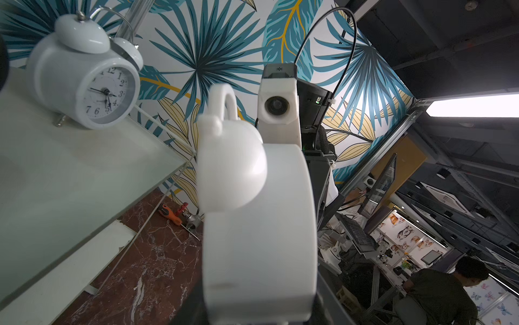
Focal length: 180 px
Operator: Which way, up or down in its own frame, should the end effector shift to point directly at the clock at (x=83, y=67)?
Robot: up
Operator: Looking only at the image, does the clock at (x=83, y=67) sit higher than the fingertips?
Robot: yes
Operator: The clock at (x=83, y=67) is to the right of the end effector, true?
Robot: no
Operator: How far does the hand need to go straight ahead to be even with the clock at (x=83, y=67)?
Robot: approx. 12.1 cm
